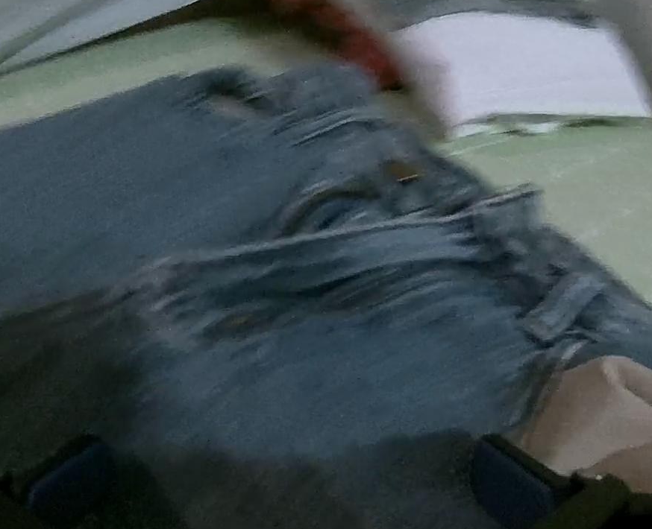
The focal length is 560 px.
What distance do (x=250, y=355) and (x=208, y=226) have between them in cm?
7.6

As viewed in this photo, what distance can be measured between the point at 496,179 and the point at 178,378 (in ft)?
0.694

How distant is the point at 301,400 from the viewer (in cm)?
15.0

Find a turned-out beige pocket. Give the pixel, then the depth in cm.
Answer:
(613, 423), 13.7 cm

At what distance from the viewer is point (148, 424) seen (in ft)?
0.463

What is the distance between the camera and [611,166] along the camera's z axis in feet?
1.068

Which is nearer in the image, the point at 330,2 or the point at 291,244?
the point at 291,244

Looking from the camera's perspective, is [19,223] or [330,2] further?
[330,2]

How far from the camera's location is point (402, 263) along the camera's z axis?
0.184 meters

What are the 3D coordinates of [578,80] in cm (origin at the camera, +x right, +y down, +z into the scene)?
(17.2, -12.7, 34.0)

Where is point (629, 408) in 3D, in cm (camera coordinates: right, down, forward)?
(8.6, 3.9, 13.7)

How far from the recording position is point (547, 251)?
0.687ft

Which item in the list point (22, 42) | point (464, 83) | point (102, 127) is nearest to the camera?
point (102, 127)

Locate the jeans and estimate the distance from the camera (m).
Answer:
[285, 267], 0.178 m

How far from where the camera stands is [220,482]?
5.11 inches

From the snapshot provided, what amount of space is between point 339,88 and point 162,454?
0.227 m

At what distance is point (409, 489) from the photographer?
12.9 cm

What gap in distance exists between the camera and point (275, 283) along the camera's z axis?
178 millimetres

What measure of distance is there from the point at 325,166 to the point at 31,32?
314 millimetres
